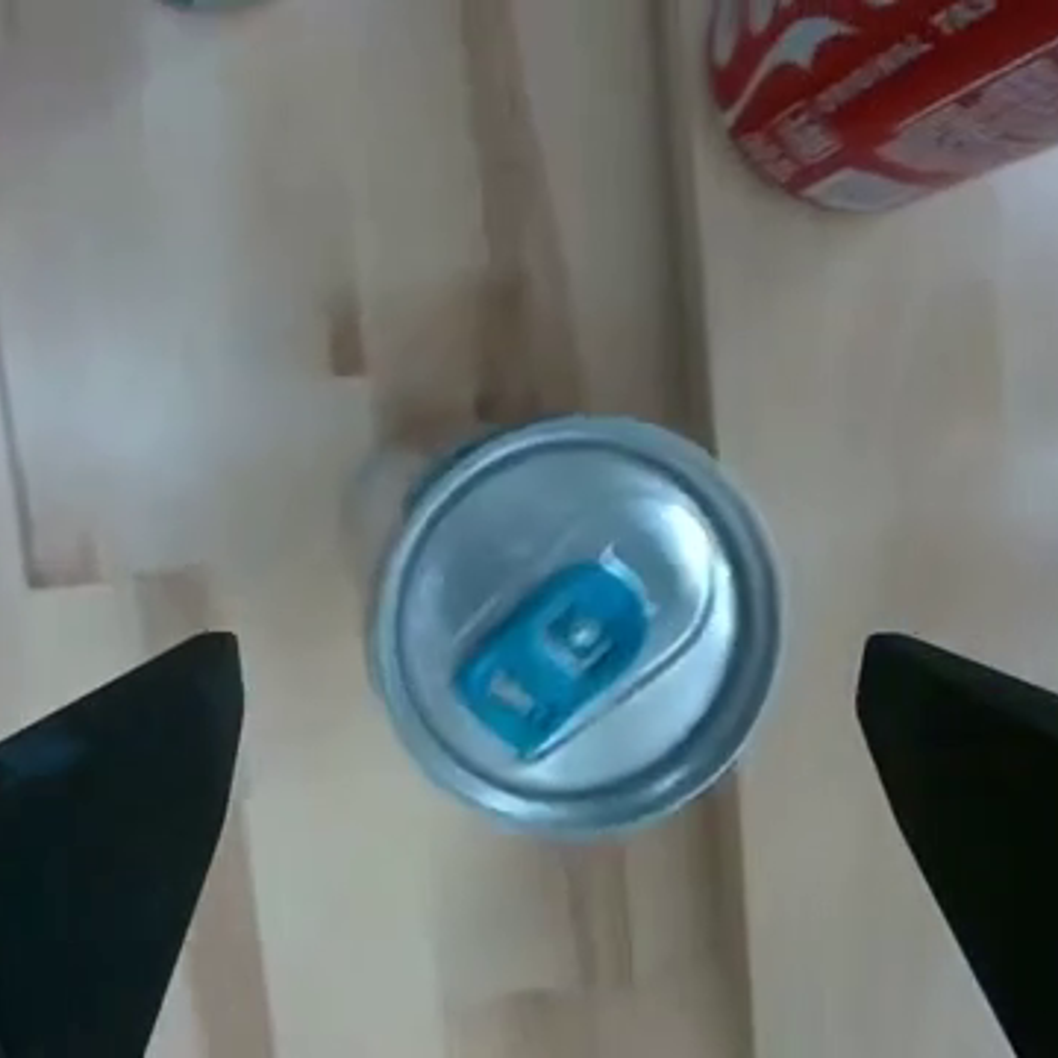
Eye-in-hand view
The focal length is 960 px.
The silver-topped can at (565,553) has a width of 2.0 in.
Measured from the camera, the farther of the red cola can at (886,98) and the silver-topped can at (565,553) is the red cola can.
